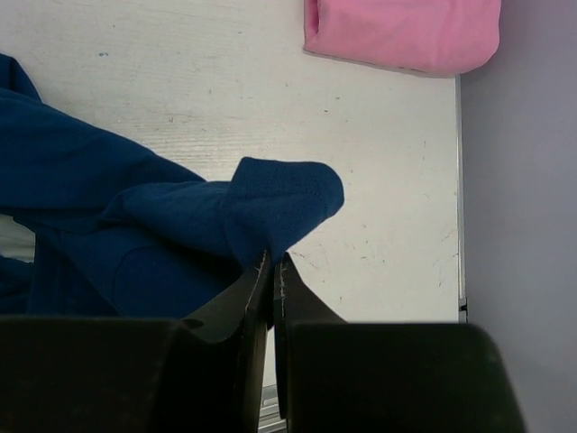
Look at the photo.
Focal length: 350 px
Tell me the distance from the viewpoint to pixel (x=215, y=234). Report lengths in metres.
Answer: Depth: 0.161 metres.
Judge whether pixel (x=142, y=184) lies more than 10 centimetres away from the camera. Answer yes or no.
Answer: yes
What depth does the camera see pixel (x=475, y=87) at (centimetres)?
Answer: I'd say 47.5 centimetres.
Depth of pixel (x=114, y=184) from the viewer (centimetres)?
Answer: About 24.8 centimetres.
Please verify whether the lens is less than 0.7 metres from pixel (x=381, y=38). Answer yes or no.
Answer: yes
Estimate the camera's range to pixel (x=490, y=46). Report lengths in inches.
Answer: I'd say 16.1 inches.
